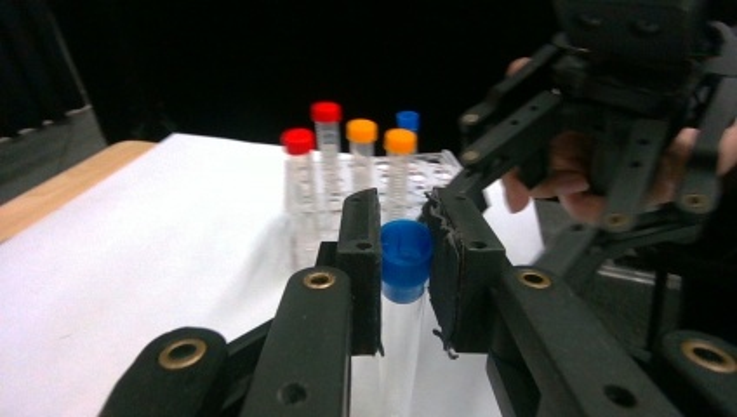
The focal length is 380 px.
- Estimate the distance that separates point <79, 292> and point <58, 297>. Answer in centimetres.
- 1.4 cm
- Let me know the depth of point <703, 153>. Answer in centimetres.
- 12.3 cm
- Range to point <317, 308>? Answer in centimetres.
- 6.4 cm
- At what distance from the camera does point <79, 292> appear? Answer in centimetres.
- 30.7 cm
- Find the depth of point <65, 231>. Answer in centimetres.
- 36.9 cm
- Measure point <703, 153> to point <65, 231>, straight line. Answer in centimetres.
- 47.9 cm
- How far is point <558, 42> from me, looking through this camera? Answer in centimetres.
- 17.8 cm
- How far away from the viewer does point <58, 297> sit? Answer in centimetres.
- 30.2 cm
